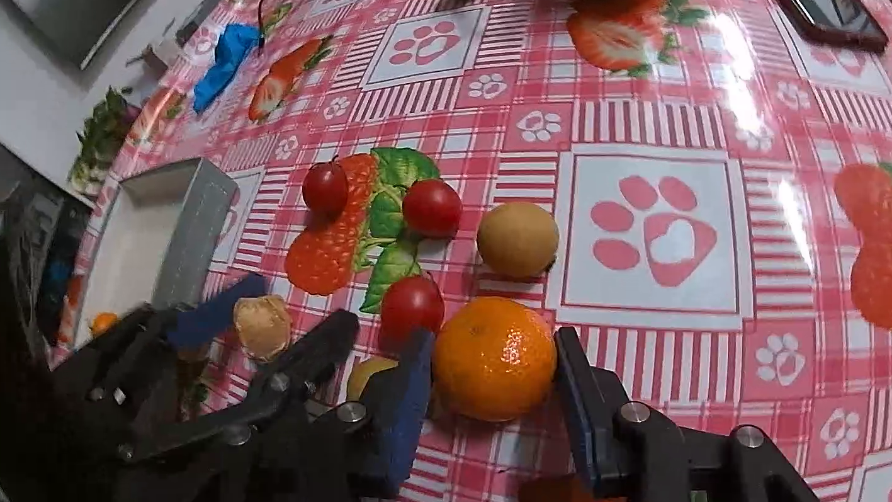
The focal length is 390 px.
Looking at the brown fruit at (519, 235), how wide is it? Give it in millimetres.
26
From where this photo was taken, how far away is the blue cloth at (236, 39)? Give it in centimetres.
29.4
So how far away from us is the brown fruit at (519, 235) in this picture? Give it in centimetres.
12.1
